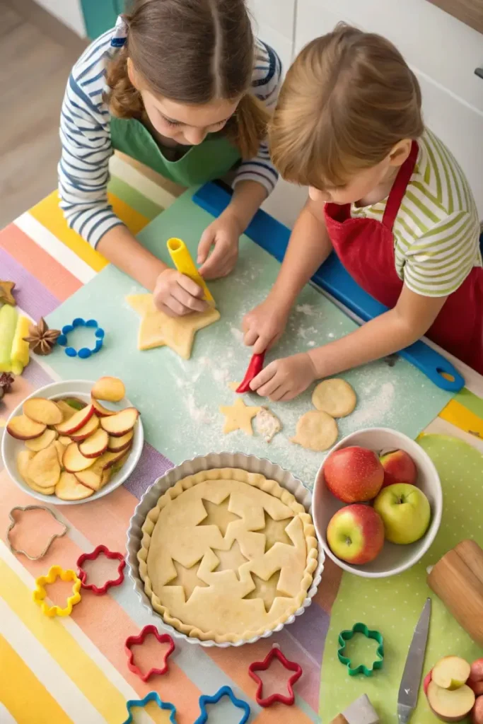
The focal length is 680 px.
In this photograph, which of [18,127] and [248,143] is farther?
[18,127]

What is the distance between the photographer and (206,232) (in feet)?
3.95

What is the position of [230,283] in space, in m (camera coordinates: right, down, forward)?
(-0.02, -0.14, 1.21)

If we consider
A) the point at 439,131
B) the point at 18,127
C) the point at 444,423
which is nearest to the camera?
the point at 444,423

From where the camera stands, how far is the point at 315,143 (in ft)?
2.56

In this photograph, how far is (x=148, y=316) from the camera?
116cm

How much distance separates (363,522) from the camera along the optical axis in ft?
2.97

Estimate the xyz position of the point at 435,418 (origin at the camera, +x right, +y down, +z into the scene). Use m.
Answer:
(0.31, 0.09, 1.07)

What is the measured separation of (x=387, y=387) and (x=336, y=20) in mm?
926

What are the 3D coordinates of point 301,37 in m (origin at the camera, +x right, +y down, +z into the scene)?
(0.15, -0.80, 1.69)

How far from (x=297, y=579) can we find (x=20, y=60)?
1.98m

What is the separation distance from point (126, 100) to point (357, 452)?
2.13 feet

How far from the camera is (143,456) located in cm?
106

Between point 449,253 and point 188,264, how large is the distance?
40 centimetres

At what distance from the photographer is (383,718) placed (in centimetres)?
88

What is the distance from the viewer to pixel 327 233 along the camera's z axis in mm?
1177

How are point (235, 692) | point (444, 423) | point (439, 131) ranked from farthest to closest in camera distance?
point (439, 131) → point (444, 423) → point (235, 692)

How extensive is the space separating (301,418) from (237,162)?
0.58m

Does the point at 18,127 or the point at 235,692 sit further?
the point at 18,127

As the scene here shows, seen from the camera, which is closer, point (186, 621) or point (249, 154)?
point (186, 621)

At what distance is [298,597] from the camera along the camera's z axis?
917 mm

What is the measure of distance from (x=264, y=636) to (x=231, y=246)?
636mm

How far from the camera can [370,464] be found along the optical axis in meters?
0.94
